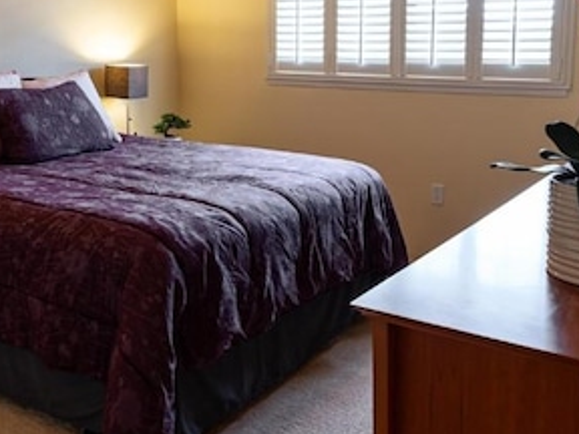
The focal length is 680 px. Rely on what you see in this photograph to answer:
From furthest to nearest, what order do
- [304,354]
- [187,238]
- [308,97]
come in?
[308,97], [304,354], [187,238]

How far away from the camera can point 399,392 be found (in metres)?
1.20

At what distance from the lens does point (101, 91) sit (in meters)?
4.29

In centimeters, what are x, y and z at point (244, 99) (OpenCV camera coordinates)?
(-32, -82, 468)

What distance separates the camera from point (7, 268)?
2320mm

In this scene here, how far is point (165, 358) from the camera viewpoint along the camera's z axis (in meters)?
2.00

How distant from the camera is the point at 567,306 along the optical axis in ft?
3.84

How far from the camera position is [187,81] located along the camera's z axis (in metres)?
4.90

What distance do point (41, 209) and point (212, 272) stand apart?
67cm

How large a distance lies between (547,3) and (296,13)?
1.54 meters

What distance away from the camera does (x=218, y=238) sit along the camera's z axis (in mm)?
2224

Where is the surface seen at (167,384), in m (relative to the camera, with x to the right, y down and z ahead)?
(-0.35, 0.48, 2.03)

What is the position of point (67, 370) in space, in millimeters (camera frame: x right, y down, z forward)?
(-711, 484, 2214)

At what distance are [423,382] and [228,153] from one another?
231 centimetres

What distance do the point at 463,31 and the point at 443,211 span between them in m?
1.03

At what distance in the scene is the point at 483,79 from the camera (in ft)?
12.2

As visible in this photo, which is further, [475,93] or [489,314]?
[475,93]

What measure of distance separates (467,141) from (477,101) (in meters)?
0.23

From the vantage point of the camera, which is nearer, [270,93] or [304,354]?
[304,354]

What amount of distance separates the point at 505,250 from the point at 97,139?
2.47 meters

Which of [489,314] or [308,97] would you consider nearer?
[489,314]

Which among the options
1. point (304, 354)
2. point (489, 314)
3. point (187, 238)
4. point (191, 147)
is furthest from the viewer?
point (191, 147)

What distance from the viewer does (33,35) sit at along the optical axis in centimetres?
384
